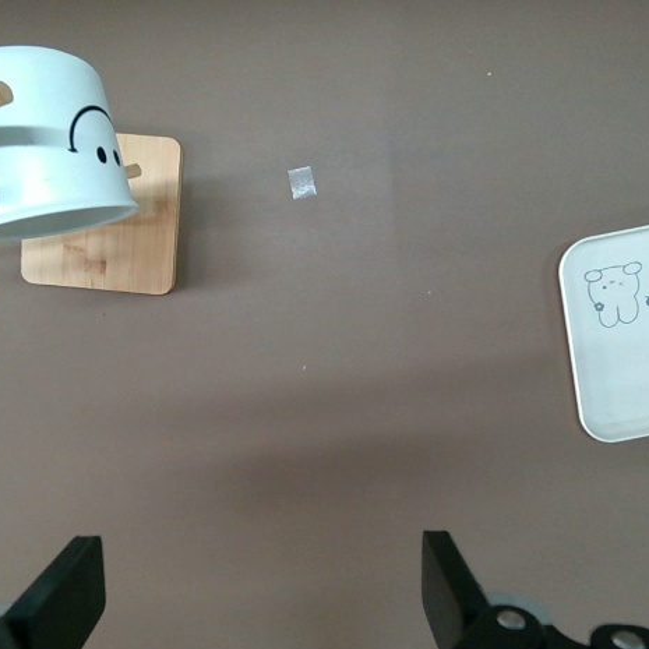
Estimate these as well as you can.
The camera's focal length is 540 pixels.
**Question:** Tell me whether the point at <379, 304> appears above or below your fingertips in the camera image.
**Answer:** above

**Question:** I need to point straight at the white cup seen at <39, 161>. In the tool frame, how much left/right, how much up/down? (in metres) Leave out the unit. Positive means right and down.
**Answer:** [-0.125, -0.145]

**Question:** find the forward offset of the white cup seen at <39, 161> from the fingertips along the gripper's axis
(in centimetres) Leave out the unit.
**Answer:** 12.8

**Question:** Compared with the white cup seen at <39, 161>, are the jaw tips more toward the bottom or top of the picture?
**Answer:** bottom

